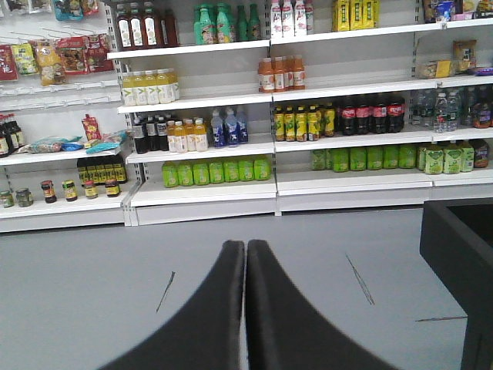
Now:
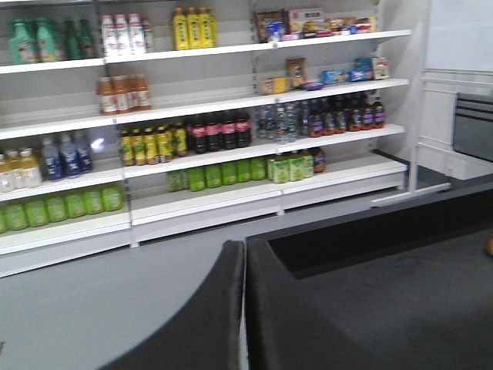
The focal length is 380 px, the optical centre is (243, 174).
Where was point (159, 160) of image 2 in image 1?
[308, 138]
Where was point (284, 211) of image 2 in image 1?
hidden
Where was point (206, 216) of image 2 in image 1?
[346, 197]
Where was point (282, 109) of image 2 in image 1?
[443, 95]
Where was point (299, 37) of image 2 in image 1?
[472, 16]
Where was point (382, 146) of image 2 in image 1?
out of view
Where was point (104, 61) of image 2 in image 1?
[269, 42]
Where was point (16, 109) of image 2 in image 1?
[193, 85]
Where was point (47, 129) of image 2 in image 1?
[216, 102]
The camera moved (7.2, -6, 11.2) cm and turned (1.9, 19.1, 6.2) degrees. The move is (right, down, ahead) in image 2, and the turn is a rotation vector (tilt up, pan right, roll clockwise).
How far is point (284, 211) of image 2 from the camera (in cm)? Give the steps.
Match in image 1: hidden, so can't triangulate
Depth by eye: about 240.9 cm
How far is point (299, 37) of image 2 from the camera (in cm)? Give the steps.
Match in image 1: (472, 16)
Lens distortion: small
Without the rotation = (472, 16) rotated by (-1.9, -19.1, -6.2) degrees = (307, 34)
Shift in x = 307 - 299 = 8 px, too small to triangulate
Depth by eye: about 229.9 cm
